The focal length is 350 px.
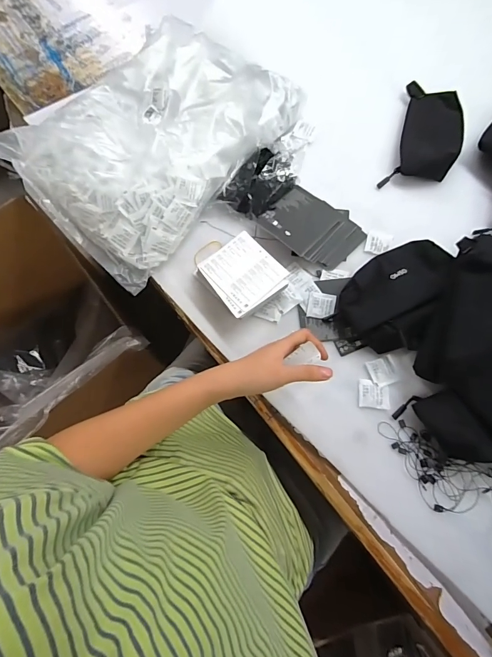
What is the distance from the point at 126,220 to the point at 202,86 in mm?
283

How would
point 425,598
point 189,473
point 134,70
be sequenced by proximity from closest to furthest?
point 189,473 < point 425,598 < point 134,70

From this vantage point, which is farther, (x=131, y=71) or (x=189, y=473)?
(x=131, y=71)

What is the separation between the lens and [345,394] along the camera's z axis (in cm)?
49.9

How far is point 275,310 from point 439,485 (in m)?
0.32

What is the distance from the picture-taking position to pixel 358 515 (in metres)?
0.46

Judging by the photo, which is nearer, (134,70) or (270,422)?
(270,422)

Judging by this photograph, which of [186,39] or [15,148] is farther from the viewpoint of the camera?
[186,39]

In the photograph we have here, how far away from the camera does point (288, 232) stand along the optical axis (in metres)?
0.55

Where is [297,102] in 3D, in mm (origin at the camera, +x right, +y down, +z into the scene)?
(91, -403, 627)

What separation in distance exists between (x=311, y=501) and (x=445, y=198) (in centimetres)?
53.8

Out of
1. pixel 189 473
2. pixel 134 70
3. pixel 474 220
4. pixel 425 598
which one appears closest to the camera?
pixel 189 473

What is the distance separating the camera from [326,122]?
65.9cm

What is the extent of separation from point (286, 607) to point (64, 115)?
785 mm

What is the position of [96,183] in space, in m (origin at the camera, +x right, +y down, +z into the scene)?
(-0.233, -0.225, 0.545)

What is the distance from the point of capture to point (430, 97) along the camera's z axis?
62.1cm

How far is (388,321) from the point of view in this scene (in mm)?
488

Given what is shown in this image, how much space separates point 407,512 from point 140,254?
0.53 meters

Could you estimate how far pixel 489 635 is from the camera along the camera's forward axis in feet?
1.34

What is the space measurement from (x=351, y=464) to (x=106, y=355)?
495mm

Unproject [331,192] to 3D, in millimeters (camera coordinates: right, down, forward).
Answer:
(148, -234, 608)

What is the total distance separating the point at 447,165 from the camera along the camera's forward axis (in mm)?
584

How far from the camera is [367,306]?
1.632ft
